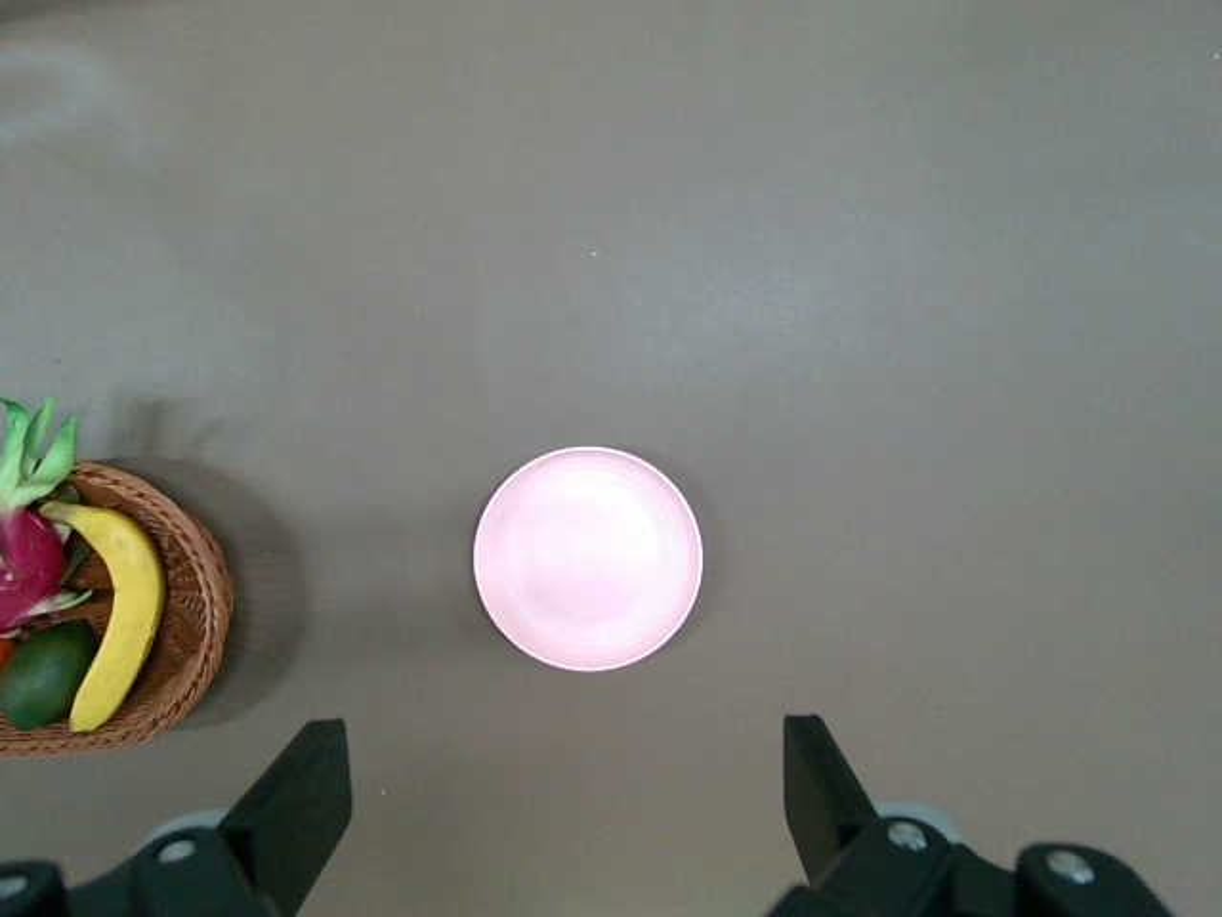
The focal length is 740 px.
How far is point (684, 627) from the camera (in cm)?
67.1
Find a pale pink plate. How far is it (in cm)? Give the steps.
Position in the image: (589, 560)
Edge pixels: (472, 559), (701, 559)
Span in pixels = 701 - 472 = 229 px
Actual span ≈ 20.0 cm
Distance = focal length × actual span / span in pixels = 740 × 20.0 / 229 = 64.6 cm
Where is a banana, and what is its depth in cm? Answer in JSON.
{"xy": [119, 614], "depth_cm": 60.6}
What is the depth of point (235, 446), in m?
0.660
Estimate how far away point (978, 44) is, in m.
0.627
